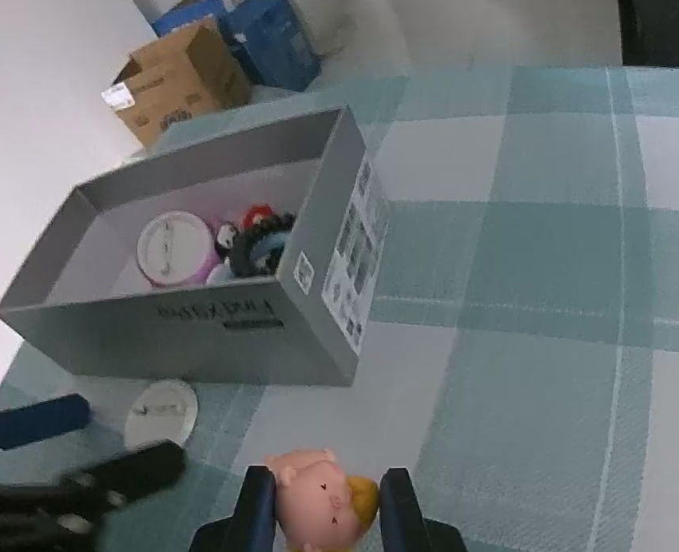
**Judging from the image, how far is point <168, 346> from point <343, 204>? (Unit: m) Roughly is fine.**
0.09 m

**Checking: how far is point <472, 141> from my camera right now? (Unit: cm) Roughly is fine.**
25 cm

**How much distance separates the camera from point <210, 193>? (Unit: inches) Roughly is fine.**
10 in

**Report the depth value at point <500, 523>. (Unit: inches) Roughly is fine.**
5 in

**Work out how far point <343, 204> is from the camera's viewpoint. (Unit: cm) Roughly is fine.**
18 cm

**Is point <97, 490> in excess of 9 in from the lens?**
no

